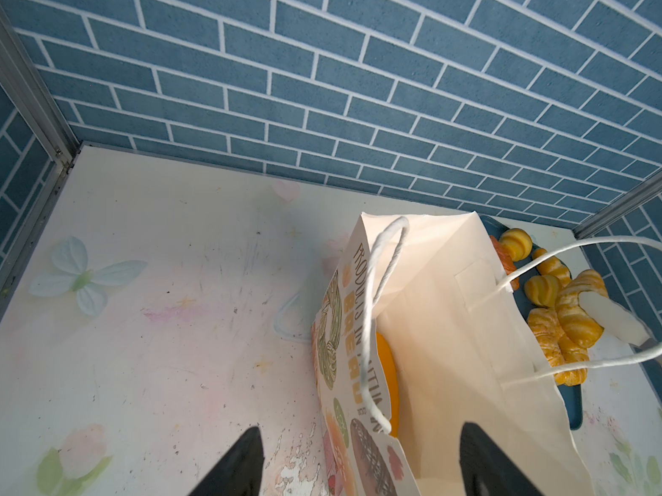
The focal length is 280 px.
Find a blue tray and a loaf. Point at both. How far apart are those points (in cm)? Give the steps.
Blue tray: pixel (570, 392), depth ≈ 55.8 cm
Loaf: pixel (542, 288), depth ≈ 58.0 cm
Offset in the image plane ≈ 19.4 cm
Depth offset = 58.0 - 55.8 = 2.2 cm
Straight-line distance = √(offset in the image plane² + depth offset²) = √(19.4² + 2.2²) = 19.5 cm
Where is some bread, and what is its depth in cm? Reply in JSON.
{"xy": [579, 325], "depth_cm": 49.1}
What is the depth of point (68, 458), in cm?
29.5
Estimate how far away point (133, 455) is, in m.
0.313
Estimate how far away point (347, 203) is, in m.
0.589
